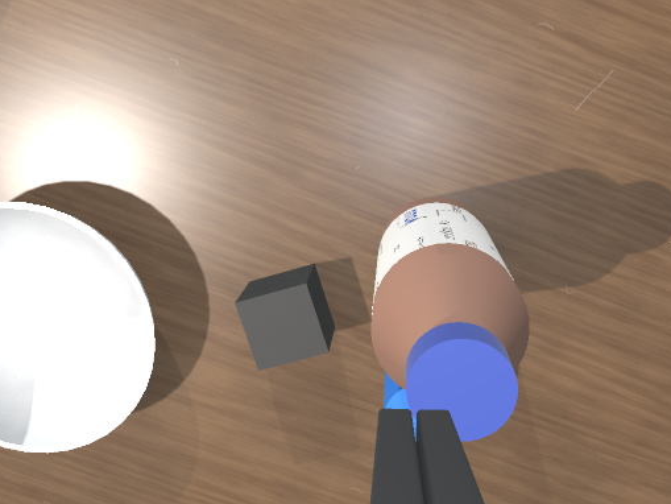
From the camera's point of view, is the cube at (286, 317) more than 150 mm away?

Yes

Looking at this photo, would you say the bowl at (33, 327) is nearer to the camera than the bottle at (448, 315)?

No

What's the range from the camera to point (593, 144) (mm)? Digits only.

325

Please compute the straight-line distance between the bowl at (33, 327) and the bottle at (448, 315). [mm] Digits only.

241

